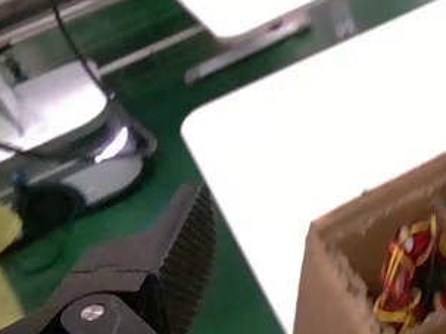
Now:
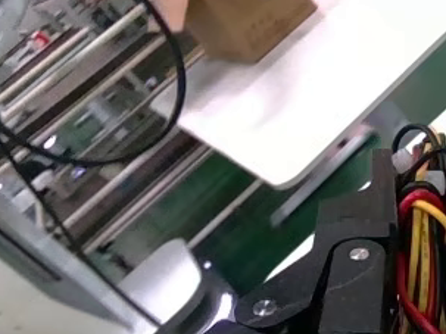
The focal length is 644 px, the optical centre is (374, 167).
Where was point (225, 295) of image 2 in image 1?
[124, 129]
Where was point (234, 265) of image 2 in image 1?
[138, 105]
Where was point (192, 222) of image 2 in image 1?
[101, 53]
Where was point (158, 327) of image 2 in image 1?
[48, 138]
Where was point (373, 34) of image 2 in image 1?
out of view
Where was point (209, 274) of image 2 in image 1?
[113, 105]
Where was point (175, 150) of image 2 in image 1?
out of view
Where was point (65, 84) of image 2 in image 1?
out of view
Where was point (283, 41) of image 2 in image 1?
out of view
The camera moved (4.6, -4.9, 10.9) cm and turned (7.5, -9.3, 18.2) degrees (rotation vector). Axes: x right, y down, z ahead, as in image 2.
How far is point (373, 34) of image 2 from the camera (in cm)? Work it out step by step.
In image 1: out of view, so can't triangulate
Depth ≈ 145.6 cm
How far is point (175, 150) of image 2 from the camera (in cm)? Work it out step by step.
In image 1: out of view, so can't triangulate
Depth ≈ 233.1 cm
